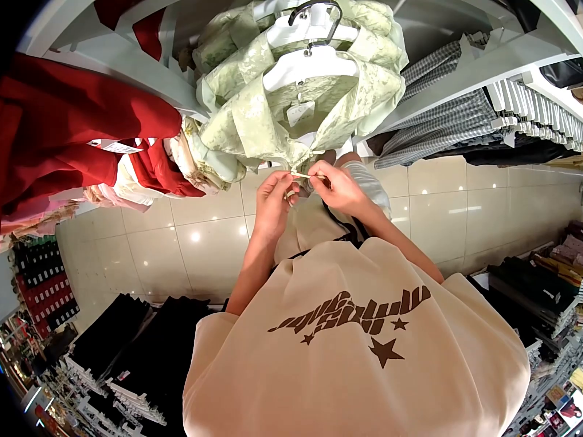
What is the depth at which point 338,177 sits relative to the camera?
0.421m

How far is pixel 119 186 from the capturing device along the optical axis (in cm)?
60.3

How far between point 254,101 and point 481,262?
2306 millimetres

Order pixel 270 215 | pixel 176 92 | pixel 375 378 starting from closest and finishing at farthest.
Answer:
pixel 375 378
pixel 176 92
pixel 270 215

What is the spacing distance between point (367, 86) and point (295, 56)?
145 mm

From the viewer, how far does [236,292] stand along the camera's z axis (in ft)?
1.499

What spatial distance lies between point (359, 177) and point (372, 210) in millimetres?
345

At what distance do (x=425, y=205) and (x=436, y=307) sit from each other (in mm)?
1463

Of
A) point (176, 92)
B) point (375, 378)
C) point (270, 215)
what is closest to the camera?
point (375, 378)

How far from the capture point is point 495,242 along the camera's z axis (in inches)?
64.96

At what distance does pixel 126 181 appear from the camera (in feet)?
1.970

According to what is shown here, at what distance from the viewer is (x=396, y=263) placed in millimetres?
334

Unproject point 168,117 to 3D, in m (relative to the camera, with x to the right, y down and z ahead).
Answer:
(-0.175, -0.140, 0.258)

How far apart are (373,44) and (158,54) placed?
35.4 cm

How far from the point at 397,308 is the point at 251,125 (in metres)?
0.336

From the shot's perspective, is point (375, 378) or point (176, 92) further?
point (176, 92)

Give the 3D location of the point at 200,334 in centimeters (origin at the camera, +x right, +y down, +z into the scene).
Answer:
(-18.3, 22.2, 36.9)

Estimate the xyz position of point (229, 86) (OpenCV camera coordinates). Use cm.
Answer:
(-11.2, -22.3, 32.7)

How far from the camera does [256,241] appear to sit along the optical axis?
0.445 m

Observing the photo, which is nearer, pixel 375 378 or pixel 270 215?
pixel 375 378

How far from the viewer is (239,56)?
271 mm

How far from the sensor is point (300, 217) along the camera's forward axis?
0.533 m
